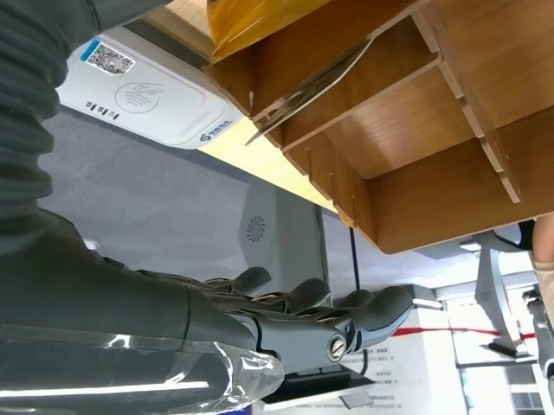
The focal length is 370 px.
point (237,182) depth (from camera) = 83 in
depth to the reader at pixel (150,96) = 10 in
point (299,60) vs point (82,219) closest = point (299,60)
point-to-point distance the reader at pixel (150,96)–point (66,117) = 58 in
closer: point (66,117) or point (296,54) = point (296,54)
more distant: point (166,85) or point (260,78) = point (166,85)
